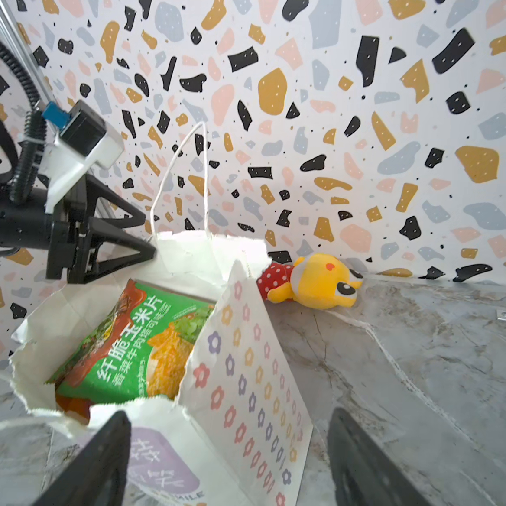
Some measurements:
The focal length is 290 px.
- The yellow plush toy at pixel [316, 279] fixed: must the gripper move left to align with it? Yes or no?
= no
- Considering only horizontal position, should the green packet at pixel [131, 355] be moved right or left to be centred in the frame?
= right
- On the screen, which way vertically is the yellow plush toy at pixel [316, 279] from the green packet at pixel [131, 355]? Up or down?
= up
- to bring the yellow plush toy at pixel [316, 279] to the green packet at pixel [131, 355], closer to camera or farther from camera?
= closer
